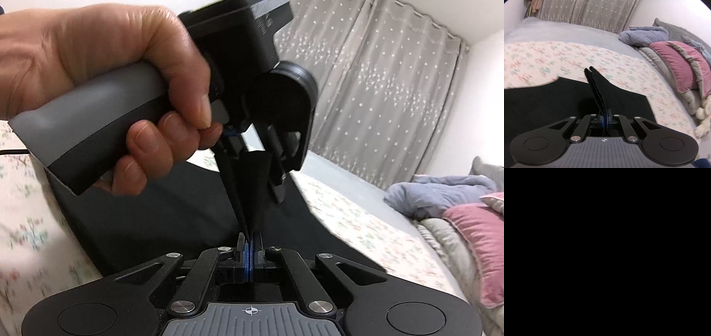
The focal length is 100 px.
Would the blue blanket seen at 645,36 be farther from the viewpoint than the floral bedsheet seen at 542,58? yes
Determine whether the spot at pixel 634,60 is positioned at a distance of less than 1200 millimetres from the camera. yes
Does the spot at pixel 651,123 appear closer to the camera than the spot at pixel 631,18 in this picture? yes
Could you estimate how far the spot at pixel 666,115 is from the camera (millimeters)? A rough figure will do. 328
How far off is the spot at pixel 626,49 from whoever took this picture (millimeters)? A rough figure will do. 759
